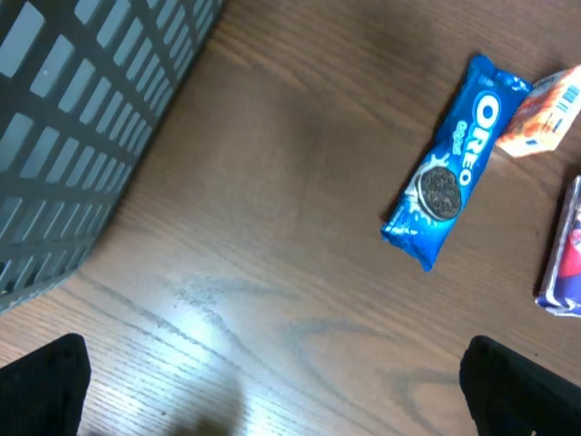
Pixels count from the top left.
From the camera, how far is the surface at 435,378? 14.6 inches
Give me the range from the camera to the surface at 76,282. 14.0 inches
How far is the surface at 334,82 from where the picture was taken? 14.9 inches
The surface at 340,405 closer than 10 inches to the lens? no
From this vantage point, how far off is the surface at 373,378? 14.5 inches
